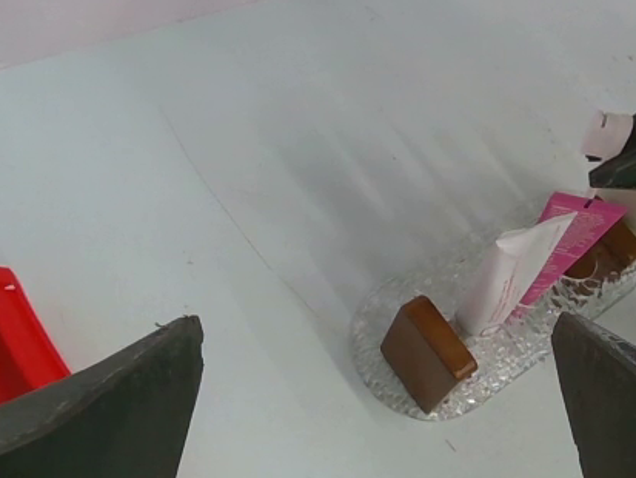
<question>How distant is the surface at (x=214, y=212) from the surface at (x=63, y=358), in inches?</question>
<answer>About 6 inches apart.</answer>
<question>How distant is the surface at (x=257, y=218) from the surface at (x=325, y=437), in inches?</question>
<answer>About 7 inches apart.</answer>
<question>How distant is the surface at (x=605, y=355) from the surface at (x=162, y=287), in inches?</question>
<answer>About 15 inches apart.</answer>
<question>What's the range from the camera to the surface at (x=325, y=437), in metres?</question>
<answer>That's 0.41 metres.</answer>
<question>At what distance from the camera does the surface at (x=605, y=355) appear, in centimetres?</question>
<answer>Looks like 11 centimetres.</answer>
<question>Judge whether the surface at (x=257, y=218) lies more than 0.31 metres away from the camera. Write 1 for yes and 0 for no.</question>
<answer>1</answer>
